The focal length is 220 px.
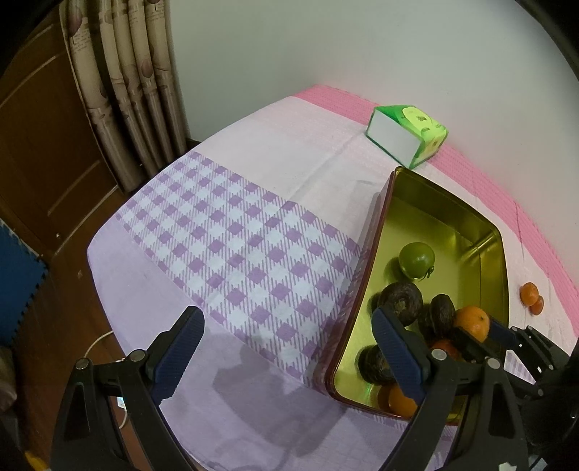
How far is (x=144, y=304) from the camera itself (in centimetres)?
16.8

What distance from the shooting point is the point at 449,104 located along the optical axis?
307 mm

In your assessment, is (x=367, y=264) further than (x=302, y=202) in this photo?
No

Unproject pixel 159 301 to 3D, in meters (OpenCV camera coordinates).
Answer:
(-0.114, 0.049, 0.171)

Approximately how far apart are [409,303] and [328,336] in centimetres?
7.3

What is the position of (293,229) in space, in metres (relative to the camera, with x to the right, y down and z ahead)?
(0.005, -0.016, 0.215)

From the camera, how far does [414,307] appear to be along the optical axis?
6.25 inches

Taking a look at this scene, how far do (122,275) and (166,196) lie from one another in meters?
0.10

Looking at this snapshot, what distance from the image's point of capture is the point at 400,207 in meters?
0.24

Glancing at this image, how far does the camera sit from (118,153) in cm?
65.7

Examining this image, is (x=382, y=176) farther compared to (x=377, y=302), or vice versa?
(x=382, y=176)

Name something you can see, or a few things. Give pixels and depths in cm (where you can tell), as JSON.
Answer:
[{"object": "tray", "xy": [362, 290], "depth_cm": 14.3}, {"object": "wooden door", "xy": [39, 145]}, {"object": "table", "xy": [224, 235], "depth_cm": 20.8}, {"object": "held mandarin", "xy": [472, 322], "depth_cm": 13.2}]

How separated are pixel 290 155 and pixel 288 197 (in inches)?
2.93

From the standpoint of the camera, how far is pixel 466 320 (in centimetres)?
13.7

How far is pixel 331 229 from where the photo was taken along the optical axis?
0.22 meters

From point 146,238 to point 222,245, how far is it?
87 mm

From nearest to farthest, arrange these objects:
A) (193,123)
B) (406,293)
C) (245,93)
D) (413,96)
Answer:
(406,293) → (413,96) → (245,93) → (193,123)

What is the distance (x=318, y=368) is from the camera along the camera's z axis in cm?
15.6
